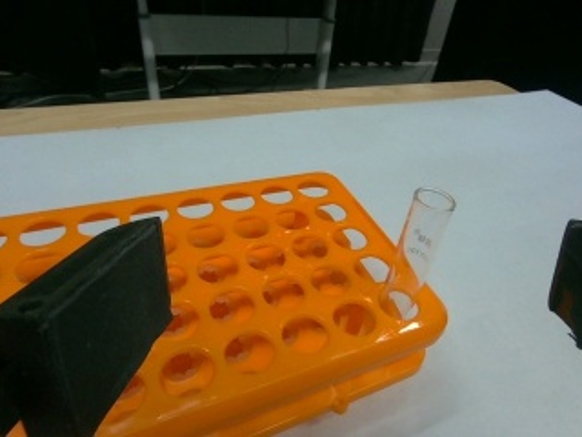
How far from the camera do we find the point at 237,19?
5.353 feet

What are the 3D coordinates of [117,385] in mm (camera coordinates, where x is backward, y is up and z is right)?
(-72, -29, -31)

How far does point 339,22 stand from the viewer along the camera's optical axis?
7.213 ft

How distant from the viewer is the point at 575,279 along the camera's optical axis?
0.074 meters

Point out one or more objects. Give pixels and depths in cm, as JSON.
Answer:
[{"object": "orange rack", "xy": [237, 301], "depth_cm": 16.9}]

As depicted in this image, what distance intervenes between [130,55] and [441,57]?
1.459 m

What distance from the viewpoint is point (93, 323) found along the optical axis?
0.066m

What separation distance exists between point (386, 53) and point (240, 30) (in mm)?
1153

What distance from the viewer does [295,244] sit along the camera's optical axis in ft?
0.652

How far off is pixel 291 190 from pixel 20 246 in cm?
13.1

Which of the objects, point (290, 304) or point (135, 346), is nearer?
point (135, 346)

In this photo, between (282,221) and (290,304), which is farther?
(282,221)

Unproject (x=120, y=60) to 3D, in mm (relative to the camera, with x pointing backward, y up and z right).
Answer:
(-1980, 765, -821)

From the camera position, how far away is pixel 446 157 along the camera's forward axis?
0.379m

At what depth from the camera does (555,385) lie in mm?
197

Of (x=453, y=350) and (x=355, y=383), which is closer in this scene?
(x=355, y=383)

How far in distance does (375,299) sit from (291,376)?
5.2 centimetres

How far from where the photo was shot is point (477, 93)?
23.32 inches
